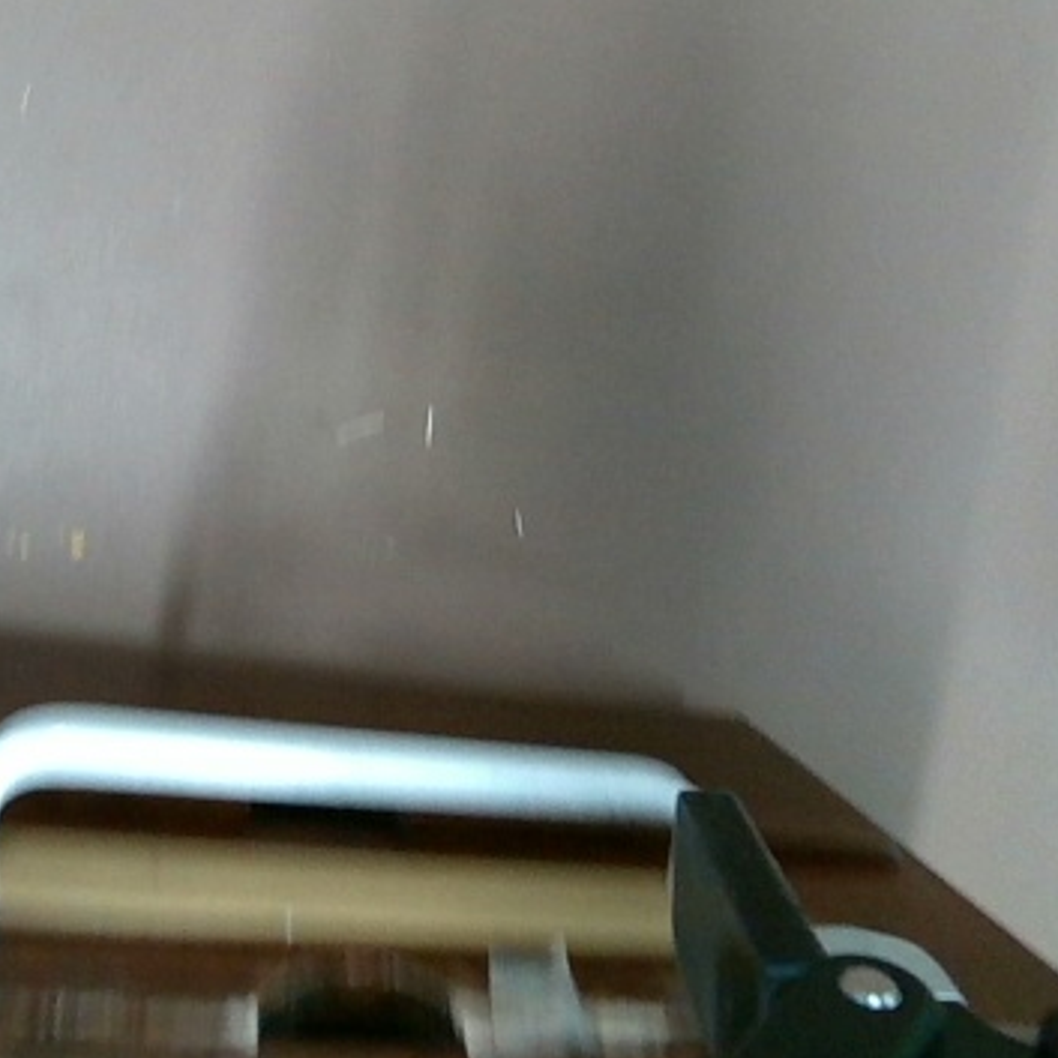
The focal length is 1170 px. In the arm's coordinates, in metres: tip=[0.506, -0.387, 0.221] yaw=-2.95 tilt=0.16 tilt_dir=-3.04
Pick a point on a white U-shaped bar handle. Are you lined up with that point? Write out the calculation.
White U-shaped bar handle: at (61, 744)
Spot straight below the gripper: (266, 501)
Error right in the picture ≈ -0.049 m
Error up in the picture ≈ -0.018 m
Picture right, in the arm's axes = (cos(yaw), sin(yaw)) = (cos(-2.95), sin(-2.95)) = (-0.982, -0.190)
Picture up, in the arm's axes = (-sin(yaw), cos(yaw)) = (0.190, -0.982)
Move = error right * picture right + error up * picture up = -0.049 * (-0.982, -0.190) + (-0.018) * (0.190, -0.982) = (0.045, 0.027) m
New position = tip + move = (0.506, -0.387) + (0.045, 0.027) = (0.551, -0.360) m
Distance to move = sqrt(0.045^2 + 0.027^2) = 0.052 m
Lined up (within 0.02 m)? 0.052 >= 0.02, so no
